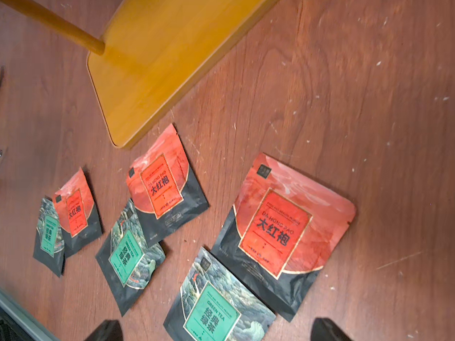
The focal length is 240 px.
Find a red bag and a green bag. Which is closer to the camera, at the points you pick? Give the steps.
Red bag: at (283, 227), depth ≈ 18.1 cm
Green bag: at (217, 321), depth ≈ 20.9 cm
Depths: 18.1 < 20.9
Closer: red bag
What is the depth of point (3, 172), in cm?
45.7
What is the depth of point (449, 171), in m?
0.138
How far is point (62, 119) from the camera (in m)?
0.344
